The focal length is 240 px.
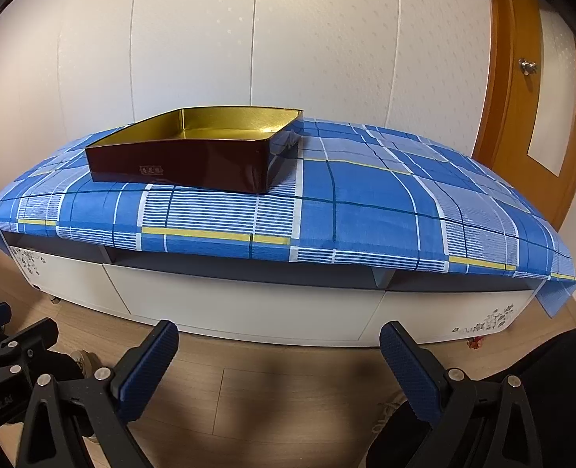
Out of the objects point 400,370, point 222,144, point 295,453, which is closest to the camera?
point 400,370

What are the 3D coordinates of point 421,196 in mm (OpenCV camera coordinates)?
(168, -49, 268)

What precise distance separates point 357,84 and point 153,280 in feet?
2.283

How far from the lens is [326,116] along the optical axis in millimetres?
641

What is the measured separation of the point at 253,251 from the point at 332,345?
0.325 m

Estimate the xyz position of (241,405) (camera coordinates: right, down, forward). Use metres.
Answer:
(-0.095, 0.360, 0.410)

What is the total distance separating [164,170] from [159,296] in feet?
0.826

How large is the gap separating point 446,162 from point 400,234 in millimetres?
363

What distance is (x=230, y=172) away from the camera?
0.229 metres

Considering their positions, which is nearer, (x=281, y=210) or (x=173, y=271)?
(x=281, y=210)

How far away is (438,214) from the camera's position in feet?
0.826

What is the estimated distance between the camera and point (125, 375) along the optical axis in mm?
58

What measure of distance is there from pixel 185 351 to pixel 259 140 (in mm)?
518

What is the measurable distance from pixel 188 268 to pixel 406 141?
587mm

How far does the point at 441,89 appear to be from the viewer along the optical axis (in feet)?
1.779

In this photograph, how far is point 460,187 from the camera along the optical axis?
0.329 metres

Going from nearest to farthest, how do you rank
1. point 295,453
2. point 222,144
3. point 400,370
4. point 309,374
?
1. point 400,370
2. point 222,144
3. point 295,453
4. point 309,374

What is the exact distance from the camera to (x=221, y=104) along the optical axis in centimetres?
62.0

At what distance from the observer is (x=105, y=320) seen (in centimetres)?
51.8

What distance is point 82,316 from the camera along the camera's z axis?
0.507 m

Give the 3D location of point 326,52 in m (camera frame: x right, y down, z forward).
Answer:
(0.112, -0.505, 0.523)

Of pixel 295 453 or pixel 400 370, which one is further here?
pixel 295 453
